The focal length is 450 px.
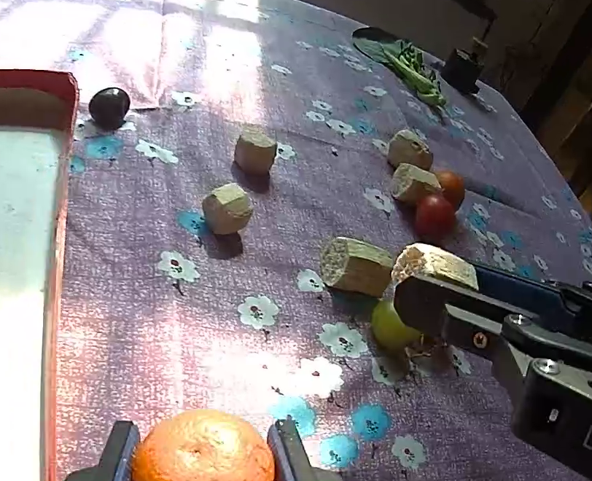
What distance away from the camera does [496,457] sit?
0.719 feet

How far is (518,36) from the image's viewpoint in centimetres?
135.0

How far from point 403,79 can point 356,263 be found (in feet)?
1.38

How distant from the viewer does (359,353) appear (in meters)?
0.23

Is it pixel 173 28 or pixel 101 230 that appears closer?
pixel 101 230

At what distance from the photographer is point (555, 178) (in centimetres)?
59.8

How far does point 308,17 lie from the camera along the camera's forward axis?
0.62 meters

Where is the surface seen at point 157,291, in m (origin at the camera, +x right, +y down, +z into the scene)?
(-0.065, 0.023, 0.202)

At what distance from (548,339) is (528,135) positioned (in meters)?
0.69

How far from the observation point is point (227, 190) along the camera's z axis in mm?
241

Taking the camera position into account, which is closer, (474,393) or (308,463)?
(308,463)

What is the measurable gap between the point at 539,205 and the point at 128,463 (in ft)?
1.77

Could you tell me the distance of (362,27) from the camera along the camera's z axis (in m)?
0.68

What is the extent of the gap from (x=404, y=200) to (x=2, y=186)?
274 millimetres

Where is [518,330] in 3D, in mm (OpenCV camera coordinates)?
(63, 22, 112)

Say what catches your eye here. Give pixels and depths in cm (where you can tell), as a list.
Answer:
- red-rimmed tray (59,223): 18.3 cm
- green fruit (391,325)

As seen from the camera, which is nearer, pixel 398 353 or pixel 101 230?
pixel 101 230

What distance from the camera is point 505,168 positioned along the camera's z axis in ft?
1.70
